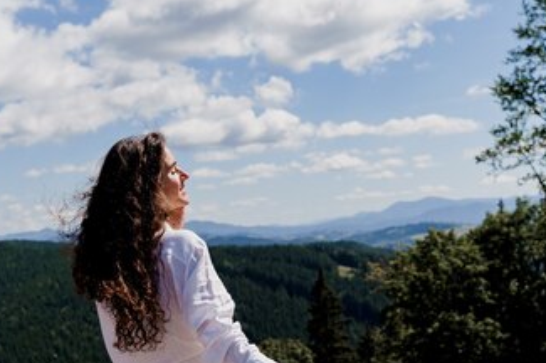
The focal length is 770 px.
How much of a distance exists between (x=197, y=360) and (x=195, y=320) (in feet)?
0.68

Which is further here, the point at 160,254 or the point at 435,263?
the point at 435,263

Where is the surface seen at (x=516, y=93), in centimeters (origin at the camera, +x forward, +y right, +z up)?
(1718, 528, 190)

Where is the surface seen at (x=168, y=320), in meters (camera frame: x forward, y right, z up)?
(2.22, -0.30, -0.41)

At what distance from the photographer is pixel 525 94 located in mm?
17218

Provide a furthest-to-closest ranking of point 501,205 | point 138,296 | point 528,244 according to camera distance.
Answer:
point 501,205 > point 528,244 > point 138,296

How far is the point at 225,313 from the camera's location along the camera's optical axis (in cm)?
218

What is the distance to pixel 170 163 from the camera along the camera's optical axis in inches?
97.0

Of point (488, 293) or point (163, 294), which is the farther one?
point (488, 293)

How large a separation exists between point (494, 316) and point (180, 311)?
22.1 meters

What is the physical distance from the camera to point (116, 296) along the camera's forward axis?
7.11ft

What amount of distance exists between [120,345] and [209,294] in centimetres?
33

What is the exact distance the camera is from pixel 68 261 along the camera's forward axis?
8.30 feet

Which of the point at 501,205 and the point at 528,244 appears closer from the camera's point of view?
the point at 528,244

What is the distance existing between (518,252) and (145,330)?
2216cm

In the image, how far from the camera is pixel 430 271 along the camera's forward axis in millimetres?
23057

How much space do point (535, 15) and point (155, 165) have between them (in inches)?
631

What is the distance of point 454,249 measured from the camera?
23.1 m

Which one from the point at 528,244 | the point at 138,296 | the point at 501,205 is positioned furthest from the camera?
the point at 501,205

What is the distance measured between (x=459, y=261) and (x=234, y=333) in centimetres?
2130

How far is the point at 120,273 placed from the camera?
2.22 metres

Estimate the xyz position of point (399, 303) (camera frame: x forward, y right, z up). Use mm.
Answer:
(23753, 3849, -3754)

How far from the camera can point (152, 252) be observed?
2261 mm
